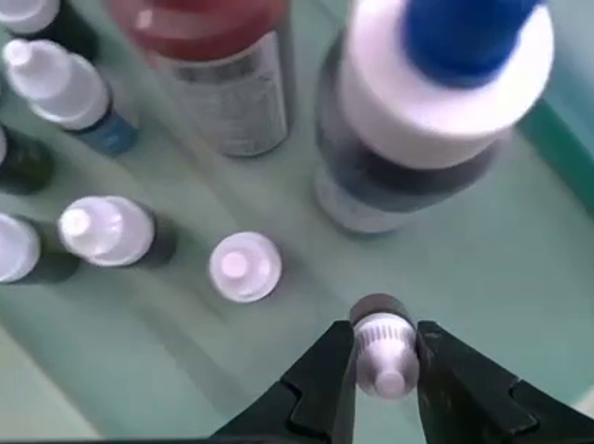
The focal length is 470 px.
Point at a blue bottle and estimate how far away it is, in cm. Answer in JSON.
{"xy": [433, 81], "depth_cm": 6.0}
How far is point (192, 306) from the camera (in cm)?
15.3
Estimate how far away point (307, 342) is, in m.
0.156
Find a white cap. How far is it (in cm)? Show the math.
Pixel: (245, 260)
Edges: (209, 267), (281, 267)
Apparent size = 281 - 209 = 72 px
True size ~ 1.8 cm
Distance from the camera = focal length * true size / apparent size = 470 * 1.8 / 72 = 11.8 cm
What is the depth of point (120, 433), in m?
0.149
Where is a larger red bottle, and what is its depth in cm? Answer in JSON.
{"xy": [213, 43], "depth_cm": 8.3}
